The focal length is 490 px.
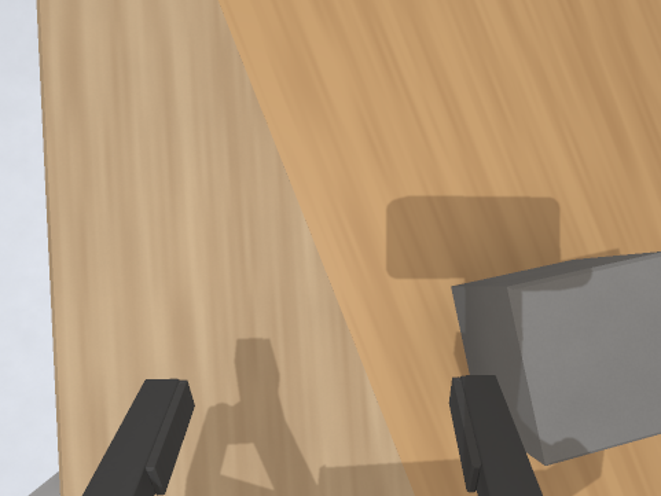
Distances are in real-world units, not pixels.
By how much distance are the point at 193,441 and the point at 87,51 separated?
143mm

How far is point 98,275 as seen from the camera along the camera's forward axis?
0.578ft

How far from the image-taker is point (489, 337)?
0.155 meters

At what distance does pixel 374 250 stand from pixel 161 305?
79 mm

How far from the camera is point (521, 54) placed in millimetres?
195

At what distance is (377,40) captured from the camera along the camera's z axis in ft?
0.625

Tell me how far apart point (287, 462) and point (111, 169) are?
0.399ft

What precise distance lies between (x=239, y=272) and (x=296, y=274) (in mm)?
20

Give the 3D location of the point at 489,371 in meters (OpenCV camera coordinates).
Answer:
(0.053, 0.041, 0.161)

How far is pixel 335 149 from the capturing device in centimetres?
18.6

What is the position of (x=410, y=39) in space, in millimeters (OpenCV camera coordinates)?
(31, -81, 192)

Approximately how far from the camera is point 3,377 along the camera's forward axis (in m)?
0.981

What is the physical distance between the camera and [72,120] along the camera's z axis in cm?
18.0

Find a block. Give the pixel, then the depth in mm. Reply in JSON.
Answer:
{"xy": [583, 352], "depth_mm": 135}

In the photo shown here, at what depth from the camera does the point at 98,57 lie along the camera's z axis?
0.597ft
